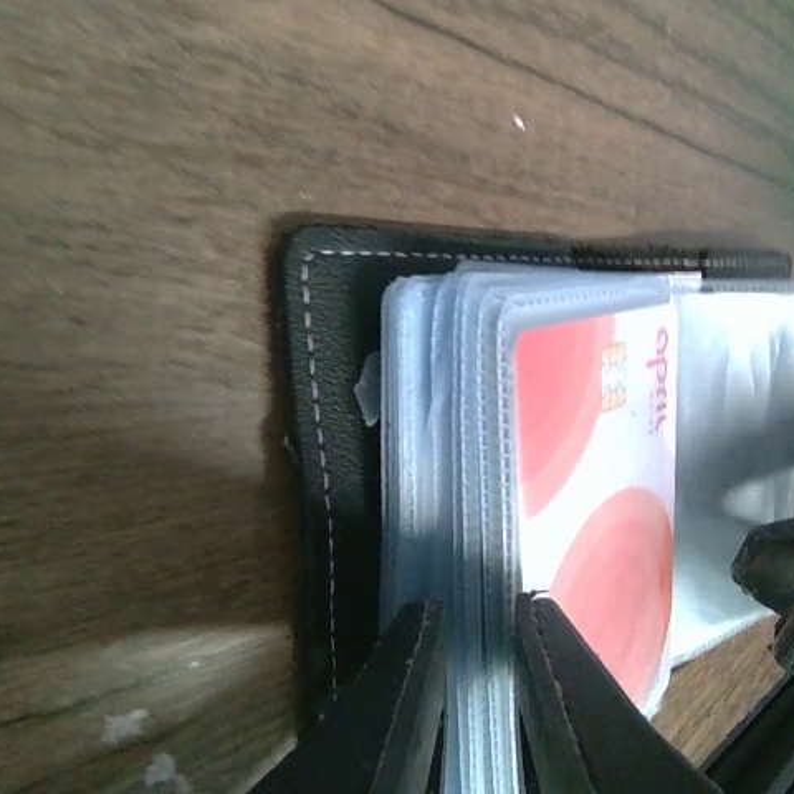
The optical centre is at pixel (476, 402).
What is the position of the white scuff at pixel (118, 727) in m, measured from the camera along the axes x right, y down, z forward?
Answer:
-0.041, 0.037, 0.073
